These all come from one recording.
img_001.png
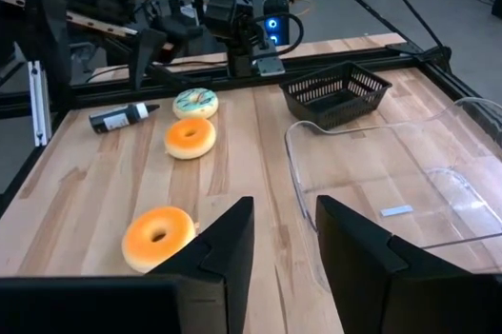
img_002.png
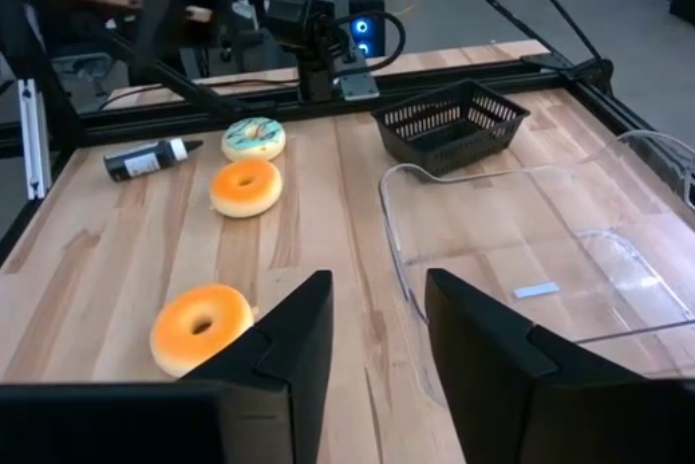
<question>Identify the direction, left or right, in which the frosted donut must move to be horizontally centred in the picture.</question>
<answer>right</answer>
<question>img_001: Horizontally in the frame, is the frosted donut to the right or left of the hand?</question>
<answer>left</answer>
